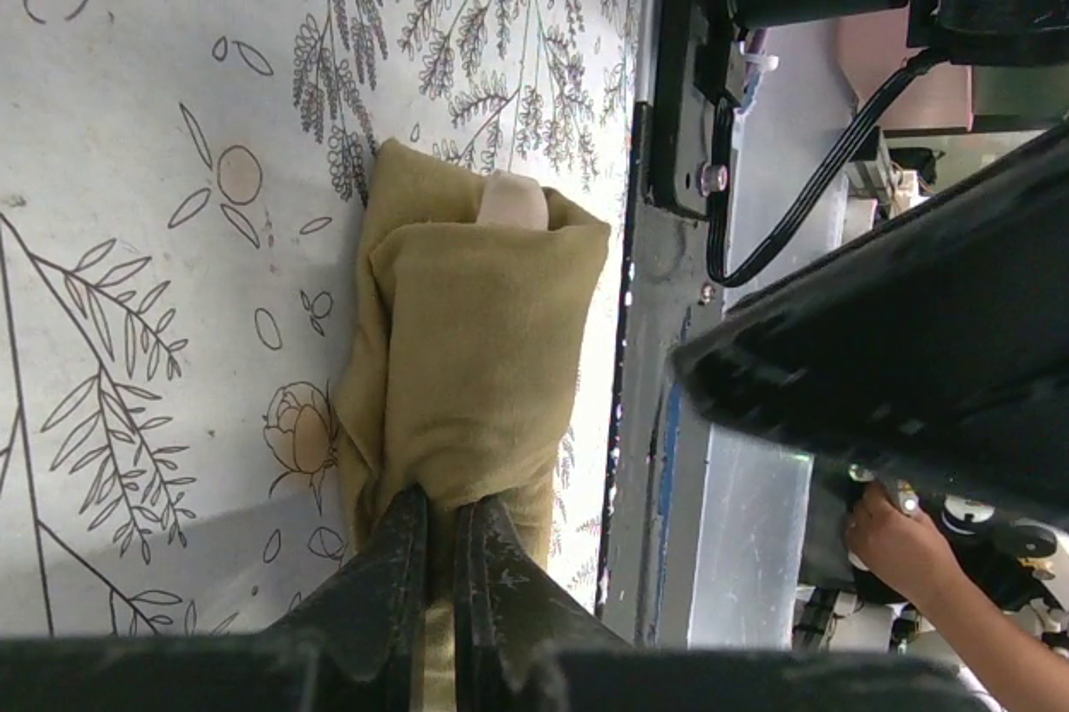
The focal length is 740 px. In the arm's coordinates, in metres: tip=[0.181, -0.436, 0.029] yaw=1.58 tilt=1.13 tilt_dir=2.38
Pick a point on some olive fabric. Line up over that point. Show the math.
Olive fabric: at (455, 389)
Going straight down, the gripper lands at: (381, 497)
Offset right in the picture: about -0.009 m (as if seen from straight overhead; perspective puts the point's pixel right of the landing spot)
Offset up in the picture: about 0.026 m
Picture right, in the arm's axes = (cos(yaw), sin(yaw)) = (cos(1.58), sin(1.58)) = (-0.009, 1.000)
Picture up, in the arm's axes = (-sin(yaw), cos(yaw)) = (-1.000, -0.009)
Move = offset right * picture right + offset up * picture up = -0.009 * (-0.009, 1.000) + 0.026 * (-1.000, -0.009) = (-0.026, -0.009) m
New position = tip + move = (0.181, -0.436) + (-0.026, -0.009) = (0.155, -0.445) m
Distance to move = sqrt((-0.026)^2 + (-0.009)^2) = 0.028 m
Lined up before the move (within 0.02 m)? 0.028 >= 0.02, so no
